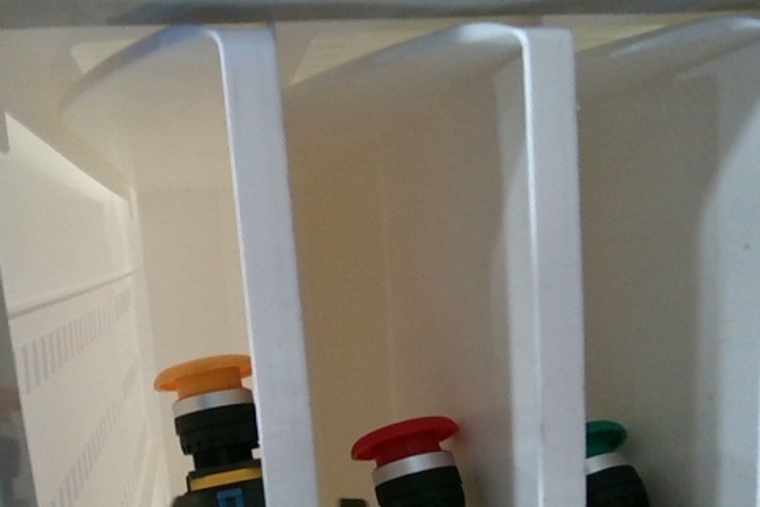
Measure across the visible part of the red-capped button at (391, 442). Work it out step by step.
Physical span ≈ 3.8 cm
Edges: (351, 454), (458, 425)
Span in pixels = sqrt((458 - 351)^2 + (454 - 425)^2) = 111 px
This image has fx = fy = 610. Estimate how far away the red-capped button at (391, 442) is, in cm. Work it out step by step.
Distance = focal length * physical span / span in pixels = 610 * 3.8 / 111 = 20.9 cm
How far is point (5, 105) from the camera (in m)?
0.150
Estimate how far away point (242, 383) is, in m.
0.229
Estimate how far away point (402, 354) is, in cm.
26.6
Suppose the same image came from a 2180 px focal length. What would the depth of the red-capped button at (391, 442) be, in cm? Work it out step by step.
Distance = focal length * physical span / span in pixels = 2180 * 3.8 / 111 = 74.6 cm
